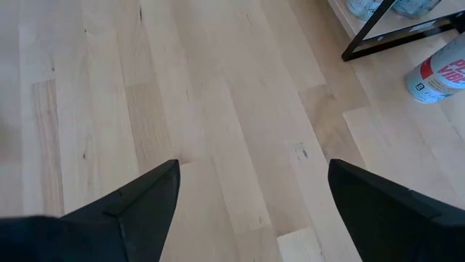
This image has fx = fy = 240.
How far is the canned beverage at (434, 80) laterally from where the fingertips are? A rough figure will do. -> 25 cm right
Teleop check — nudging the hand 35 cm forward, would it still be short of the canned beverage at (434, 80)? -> nope
